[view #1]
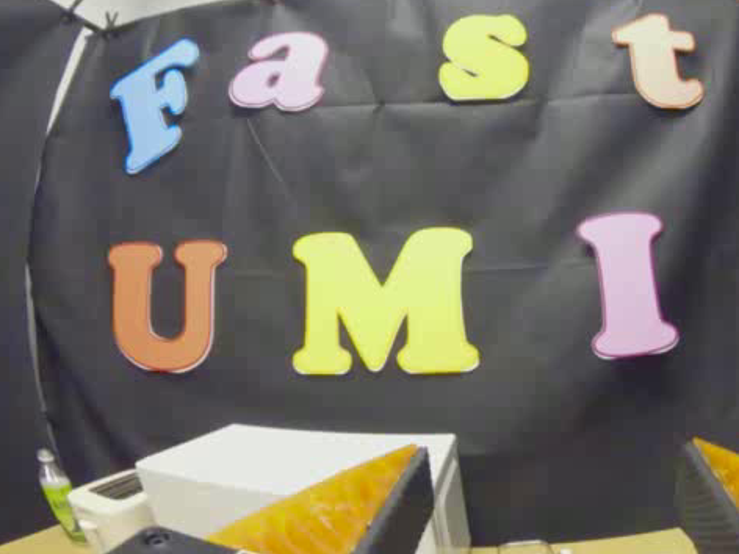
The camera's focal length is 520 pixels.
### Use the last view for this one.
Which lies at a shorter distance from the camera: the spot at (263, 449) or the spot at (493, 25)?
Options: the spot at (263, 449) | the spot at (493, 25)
the spot at (263, 449)

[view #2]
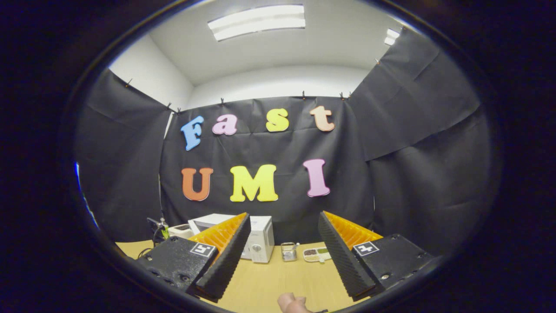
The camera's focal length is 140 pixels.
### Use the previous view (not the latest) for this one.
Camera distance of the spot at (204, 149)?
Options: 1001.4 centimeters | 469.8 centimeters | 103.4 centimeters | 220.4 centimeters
103.4 centimeters

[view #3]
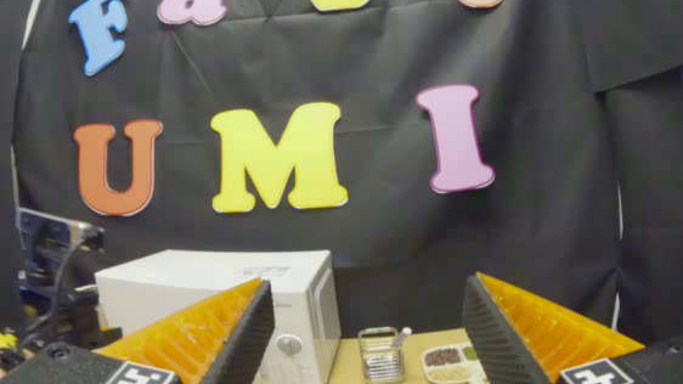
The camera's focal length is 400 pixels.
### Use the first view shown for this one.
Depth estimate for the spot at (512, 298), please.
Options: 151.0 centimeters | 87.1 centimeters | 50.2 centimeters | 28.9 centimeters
87.1 centimeters

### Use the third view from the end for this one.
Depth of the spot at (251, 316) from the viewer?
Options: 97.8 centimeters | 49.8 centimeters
97.8 centimeters

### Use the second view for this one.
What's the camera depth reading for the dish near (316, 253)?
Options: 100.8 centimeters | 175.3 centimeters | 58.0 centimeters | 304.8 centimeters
58.0 centimeters

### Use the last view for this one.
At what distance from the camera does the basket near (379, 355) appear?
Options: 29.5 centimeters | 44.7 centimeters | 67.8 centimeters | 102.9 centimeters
67.8 centimeters

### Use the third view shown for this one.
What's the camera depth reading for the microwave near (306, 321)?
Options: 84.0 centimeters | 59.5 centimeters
59.5 centimeters

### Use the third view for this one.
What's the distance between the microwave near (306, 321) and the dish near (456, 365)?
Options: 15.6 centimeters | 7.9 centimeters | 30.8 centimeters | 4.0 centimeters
30.8 centimeters

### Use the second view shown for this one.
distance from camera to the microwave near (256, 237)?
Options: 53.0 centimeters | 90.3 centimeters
53.0 centimeters

